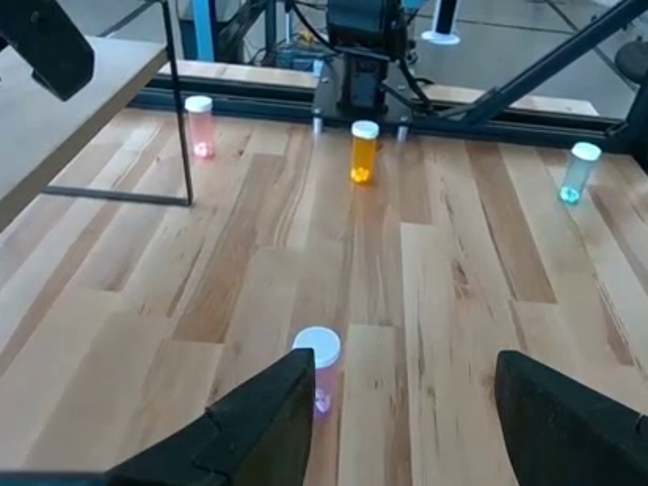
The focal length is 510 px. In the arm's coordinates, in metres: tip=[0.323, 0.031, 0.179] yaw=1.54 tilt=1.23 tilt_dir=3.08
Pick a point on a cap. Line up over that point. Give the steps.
Cap: at (314, 336)
Where the gripper would land: below the image
Error right in the image ~ -0.031 m
Error up in the image ~ 0.139 m
Image right, in the arm's axes = (cos(yaw), sin(yaw)) = (cos(1.54), sin(1.54)) = (0.031, 1.000)
Image up, in the arm's axes = (-sin(yaw), cos(yaw)) = (-1.000, 0.031)
Move = error right * image right + error up * image up = -0.031 * (0.031, 1.000) + 0.139 * (-1.000, 0.031) = (-0.140, -0.027) m
Goal = tip + move = (0.323, 0.031) + (-0.140, -0.027) = (0.183, 0.004) m
Length of the move = sqrt((-0.140)**2 + (-0.027)**2) = 0.143 m
Lined up before moving (within 0.02 m)? 0.143 >= 0.02, so no
